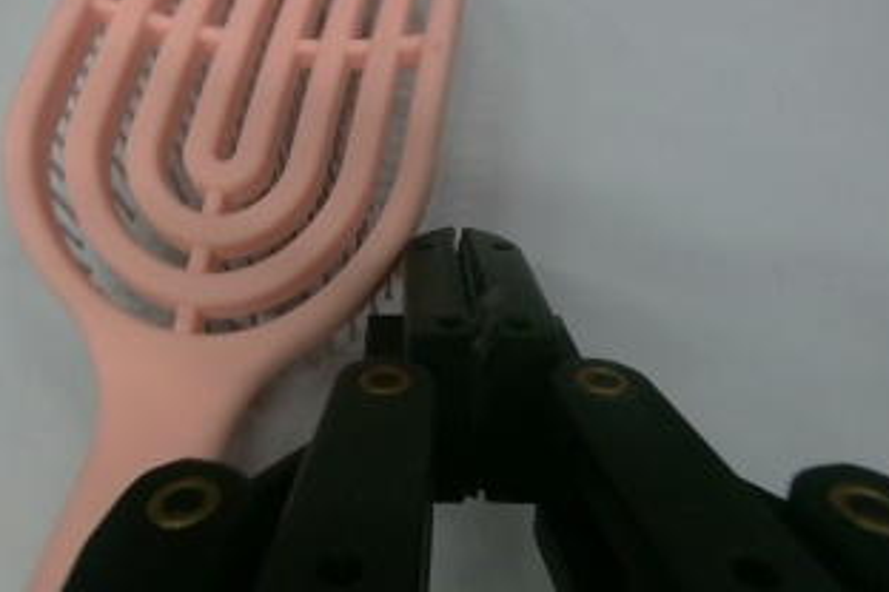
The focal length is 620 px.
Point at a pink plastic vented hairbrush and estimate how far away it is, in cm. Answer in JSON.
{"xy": [226, 126], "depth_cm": 9.8}
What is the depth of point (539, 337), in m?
0.07
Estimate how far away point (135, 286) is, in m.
0.09
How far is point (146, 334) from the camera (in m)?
0.09
